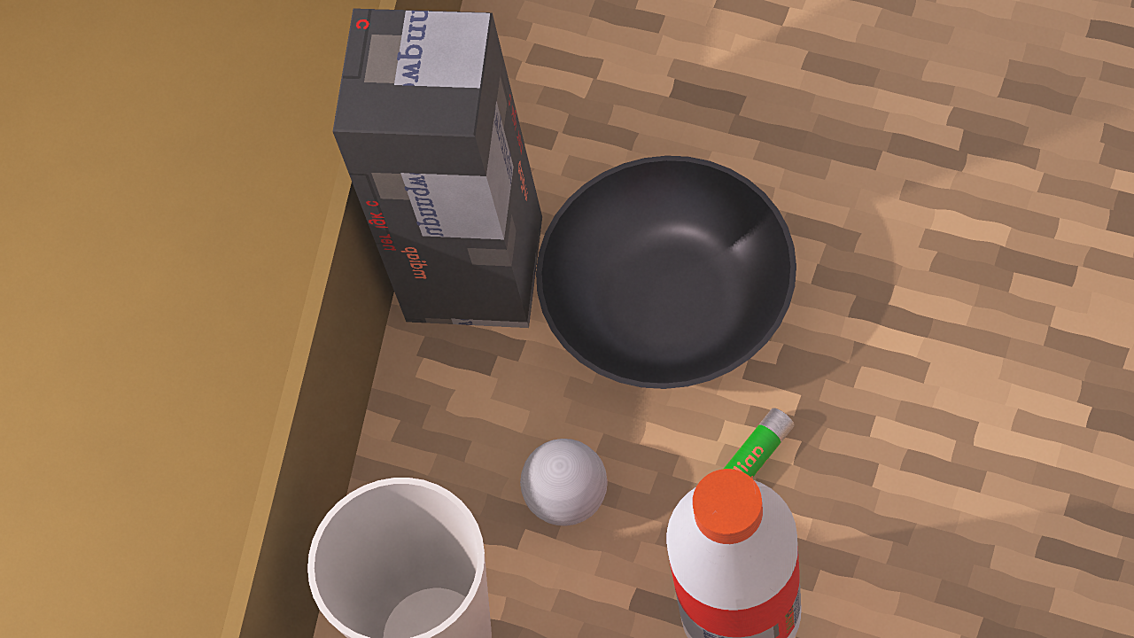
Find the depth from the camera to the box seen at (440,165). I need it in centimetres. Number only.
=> 109
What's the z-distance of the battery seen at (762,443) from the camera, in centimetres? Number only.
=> 119
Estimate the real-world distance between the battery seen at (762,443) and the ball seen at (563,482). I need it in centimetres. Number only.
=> 10
